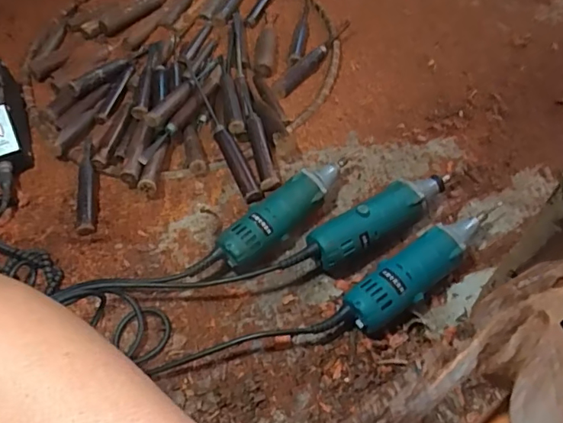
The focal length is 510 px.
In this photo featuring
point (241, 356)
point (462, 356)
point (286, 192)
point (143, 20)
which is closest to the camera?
point (462, 356)

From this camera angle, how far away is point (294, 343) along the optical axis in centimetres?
56.8

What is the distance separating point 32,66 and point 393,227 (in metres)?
0.638

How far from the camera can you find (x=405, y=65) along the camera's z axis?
809 millimetres

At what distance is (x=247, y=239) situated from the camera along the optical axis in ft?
1.935

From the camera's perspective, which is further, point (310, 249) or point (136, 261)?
point (136, 261)

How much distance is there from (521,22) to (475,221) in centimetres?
45.1

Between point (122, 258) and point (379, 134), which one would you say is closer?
point (122, 258)

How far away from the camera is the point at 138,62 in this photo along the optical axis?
0.826 m

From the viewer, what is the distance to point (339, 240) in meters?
0.583

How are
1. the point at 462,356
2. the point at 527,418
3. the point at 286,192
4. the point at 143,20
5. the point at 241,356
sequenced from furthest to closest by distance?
1. the point at 143,20
2. the point at 286,192
3. the point at 241,356
4. the point at 462,356
5. the point at 527,418

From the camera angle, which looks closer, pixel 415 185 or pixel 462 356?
pixel 462 356

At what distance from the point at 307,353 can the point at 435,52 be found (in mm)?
547

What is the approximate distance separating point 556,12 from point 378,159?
0.459 metres

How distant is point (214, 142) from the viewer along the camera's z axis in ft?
2.415

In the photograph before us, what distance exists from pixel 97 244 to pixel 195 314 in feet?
0.553

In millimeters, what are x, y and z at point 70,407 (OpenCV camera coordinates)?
(-74, 69, 178)

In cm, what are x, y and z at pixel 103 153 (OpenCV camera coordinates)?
(-24.6, -8.0, 70.0)

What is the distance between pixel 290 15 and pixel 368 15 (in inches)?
5.49

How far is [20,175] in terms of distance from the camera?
73.3cm

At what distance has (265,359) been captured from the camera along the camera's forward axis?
22.10 inches

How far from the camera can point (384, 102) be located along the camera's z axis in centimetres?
77.0

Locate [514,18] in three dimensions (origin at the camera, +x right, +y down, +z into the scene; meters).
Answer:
(0.401, -0.331, 0.872)
